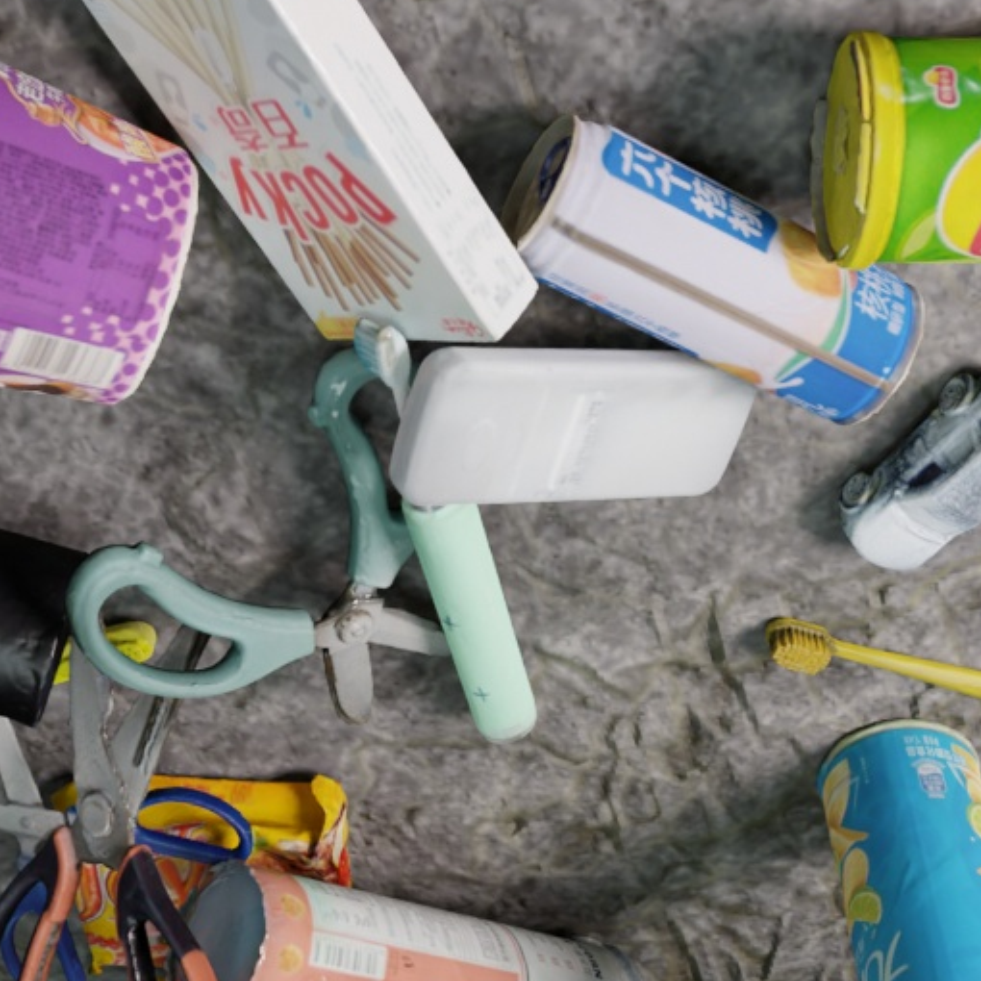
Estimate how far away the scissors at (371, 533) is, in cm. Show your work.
Edges: (70, 624), (374, 373)
True size across the view ≈ 14.3 cm
Apparent size = √((374 - 70)² + (624 - 373)²) = 394 px
Focal length ≈ 1770 px
Distance = focal length · true size / apparent size = 1770 · 14.3 / 394 = 64.2 cm
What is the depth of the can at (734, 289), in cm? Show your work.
Edges: (516, 176), (907, 372)
True size across the view ≈ 14.3 cm
Apparent size = √((907 - 516)² + (372 - 176)²) = 437 px
Distance = focal length · true size / apparent size = 1770 · 14.3 / 437 = 57.9 cm
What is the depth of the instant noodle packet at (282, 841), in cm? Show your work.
Edges: (76, 895), (347, 799)
True size across the view ≈ 12.7 cm
Apparent size = √((347 - 76)² + (895 - 799)²) = 288 px
Distance = focal length · true size / apparent size = 1770 · 12.7 / 288 = 78.1 cm
